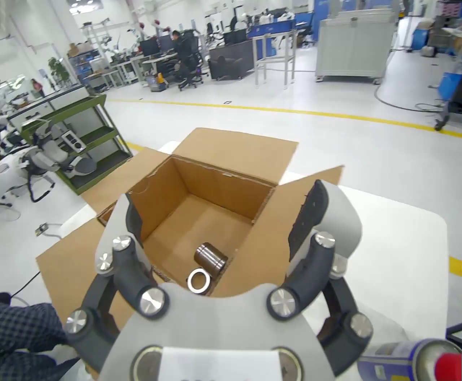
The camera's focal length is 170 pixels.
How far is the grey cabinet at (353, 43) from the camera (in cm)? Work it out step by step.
Actual size ≈ 102.9 cm
Opposite edges: (317, 43), (391, 45)
Apparent size = √((391 - 317)² + (45 - 43)²) = 74 px
Distance from the camera = focal length · actual size / apparent size = 170 · 102.9 / 74 = 236.4 cm
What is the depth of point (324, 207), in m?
0.077
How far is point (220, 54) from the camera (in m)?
3.806
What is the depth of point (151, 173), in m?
0.445
